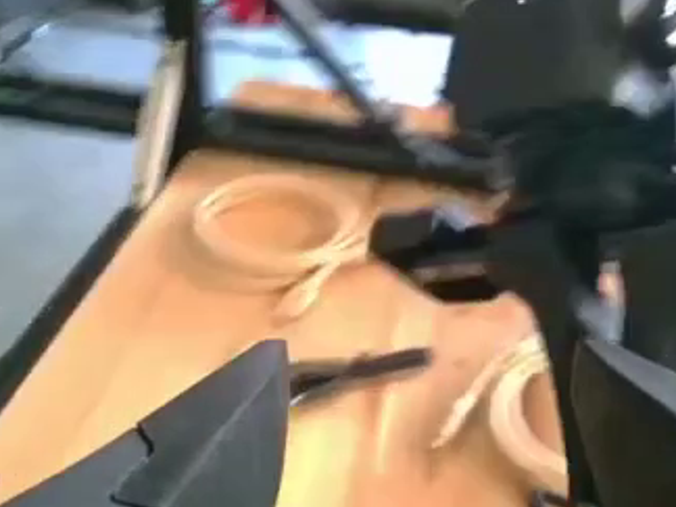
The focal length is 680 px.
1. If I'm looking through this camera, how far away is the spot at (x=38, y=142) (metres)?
I'd say 2.315 metres.
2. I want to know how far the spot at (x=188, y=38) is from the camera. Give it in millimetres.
615 millimetres, roughly.
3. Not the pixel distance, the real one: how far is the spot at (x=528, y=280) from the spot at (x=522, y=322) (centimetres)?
31.3 centimetres or so.
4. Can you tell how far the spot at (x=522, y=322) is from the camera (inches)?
Depth: 20.2 inches.
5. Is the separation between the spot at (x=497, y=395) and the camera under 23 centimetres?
nope
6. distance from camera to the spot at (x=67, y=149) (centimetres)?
It's roughly 230.0 centimetres from the lens.
